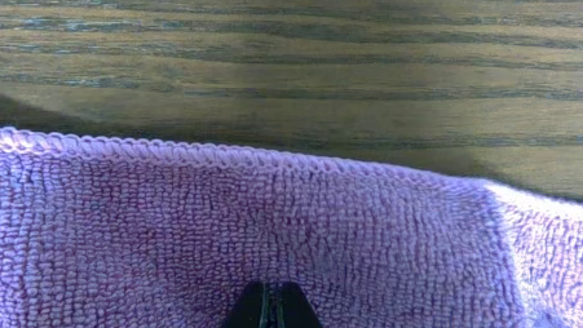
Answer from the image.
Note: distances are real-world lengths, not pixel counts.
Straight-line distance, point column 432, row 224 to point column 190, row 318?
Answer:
approx. 6.0 centimeters
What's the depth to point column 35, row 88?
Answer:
approx. 8.9 centimeters
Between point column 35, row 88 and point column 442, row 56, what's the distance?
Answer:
approx. 9.7 centimeters
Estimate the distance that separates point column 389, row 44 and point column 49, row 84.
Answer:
approx. 8.0 centimeters
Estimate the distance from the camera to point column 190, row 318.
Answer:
approx. 9.3 centimeters
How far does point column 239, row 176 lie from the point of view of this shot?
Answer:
approx. 9.3 centimeters
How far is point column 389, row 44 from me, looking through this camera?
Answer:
approx. 10.4 centimeters
